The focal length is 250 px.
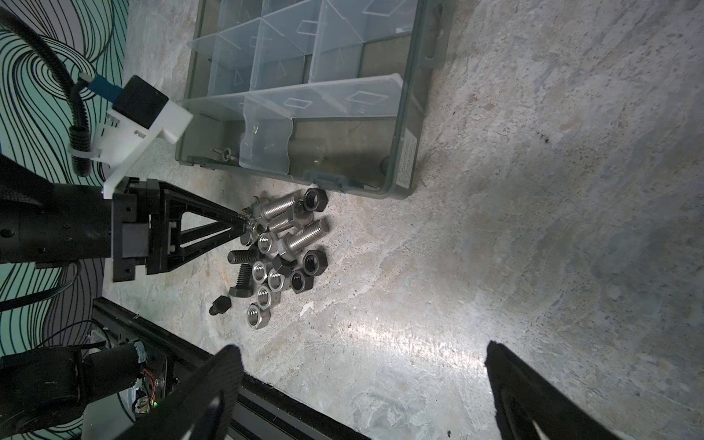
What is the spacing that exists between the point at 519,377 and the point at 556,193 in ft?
0.381

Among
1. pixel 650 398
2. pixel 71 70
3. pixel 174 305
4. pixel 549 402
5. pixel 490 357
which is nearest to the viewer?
pixel 549 402

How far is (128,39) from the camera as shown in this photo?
0.588 meters

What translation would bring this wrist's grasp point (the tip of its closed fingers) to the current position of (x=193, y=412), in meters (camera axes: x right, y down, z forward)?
(-0.046, 0.001, -0.025)

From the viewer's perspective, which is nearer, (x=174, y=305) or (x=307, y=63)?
(x=307, y=63)

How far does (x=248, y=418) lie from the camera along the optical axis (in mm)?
272

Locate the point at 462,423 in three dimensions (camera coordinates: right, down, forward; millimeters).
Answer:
(68, 130, 166)

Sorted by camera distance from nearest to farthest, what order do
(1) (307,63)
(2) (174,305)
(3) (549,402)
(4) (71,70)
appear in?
(3) (549,402) < (1) (307,63) < (2) (174,305) < (4) (71,70)

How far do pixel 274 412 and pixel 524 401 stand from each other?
26.4 cm

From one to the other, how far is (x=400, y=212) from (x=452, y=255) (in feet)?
0.164

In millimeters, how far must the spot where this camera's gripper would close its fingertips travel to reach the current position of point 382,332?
114

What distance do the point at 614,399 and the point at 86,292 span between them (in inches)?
35.07

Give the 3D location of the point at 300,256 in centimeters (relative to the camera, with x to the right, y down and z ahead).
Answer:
(-6.0, 3.8, 24.8)

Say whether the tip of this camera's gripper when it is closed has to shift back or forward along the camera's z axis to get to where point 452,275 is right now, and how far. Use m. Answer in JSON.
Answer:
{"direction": "forward", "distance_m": 0.082}

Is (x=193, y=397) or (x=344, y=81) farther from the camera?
(x=344, y=81)

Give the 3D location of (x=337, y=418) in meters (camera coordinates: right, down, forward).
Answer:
(-0.020, 0.165, 0.217)

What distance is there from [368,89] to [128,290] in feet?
1.950

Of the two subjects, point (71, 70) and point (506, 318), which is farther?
point (71, 70)

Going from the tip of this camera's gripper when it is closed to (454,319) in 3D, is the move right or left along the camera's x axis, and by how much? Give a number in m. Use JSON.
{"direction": "right", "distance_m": 0.066}

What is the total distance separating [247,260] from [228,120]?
7.12 inches

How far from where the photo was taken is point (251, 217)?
281 millimetres

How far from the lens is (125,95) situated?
0.625 feet

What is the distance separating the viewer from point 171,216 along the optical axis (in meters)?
0.214

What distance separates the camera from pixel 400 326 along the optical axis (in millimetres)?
193

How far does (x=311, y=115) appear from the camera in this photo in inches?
9.68

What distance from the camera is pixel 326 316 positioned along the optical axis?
0.231 metres

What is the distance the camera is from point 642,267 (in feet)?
0.419
